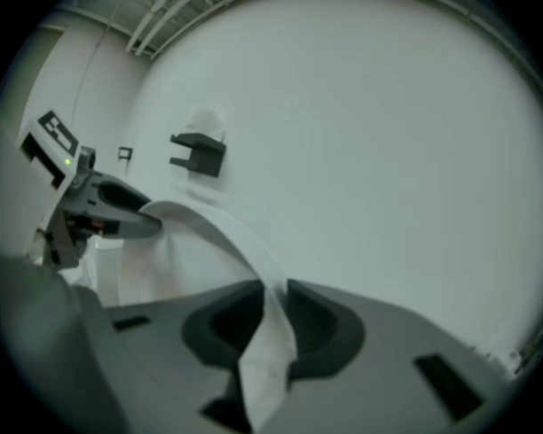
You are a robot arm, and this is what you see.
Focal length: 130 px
1. how far the point at x=296, y=173 from the point at x=236, y=167
A) 102.5 cm
B) 30.6 cm
C) 16.7 cm
D) 56.0 cm
C
2. how far away is the point at x=338, y=191 from the camera in this shot
A) 26.0 cm
B) 12.4 cm
A
3. Between the point at x=338, y=191 and the point at x=209, y=119, what's the distance?
A) 39.7 cm
B) 78.8 cm
A
4. How far off is the point at x=209, y=119 from whoever took this picture?
A) 56.7 cm
B) 31.5 cm
C) 102.2 cm
B
5. Now determine: the point at x=294, y=169 or the point at x=236, y=167, which is farther from the camera?
A) the point at x=294, y=169
B) the point at x=236, y=167
B
6. how far away is the point at x=169, y=174 from the camera in this shot
A) 76.1 cm
B) 47.9 cm
B
